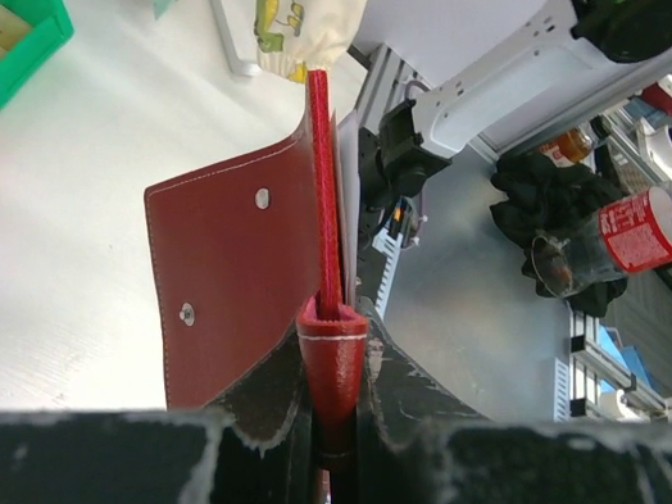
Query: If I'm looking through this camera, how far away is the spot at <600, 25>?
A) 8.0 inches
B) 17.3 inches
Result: B) 17.3 inches
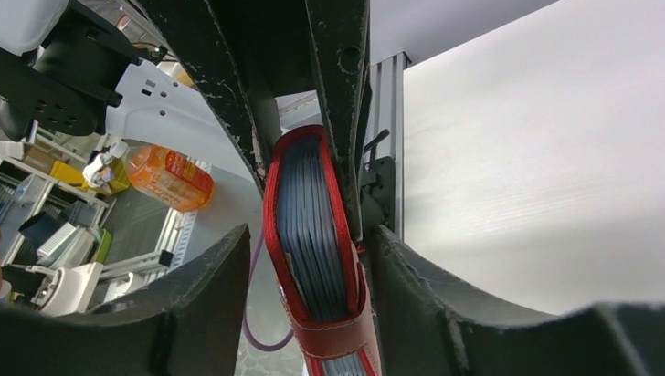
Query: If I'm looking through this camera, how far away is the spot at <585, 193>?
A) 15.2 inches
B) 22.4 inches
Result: A) 15.2 inches
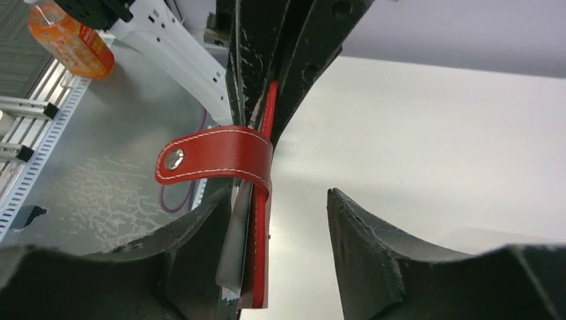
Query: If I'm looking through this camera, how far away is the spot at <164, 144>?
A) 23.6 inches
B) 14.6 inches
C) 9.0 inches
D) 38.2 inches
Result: A) 23.6 inches
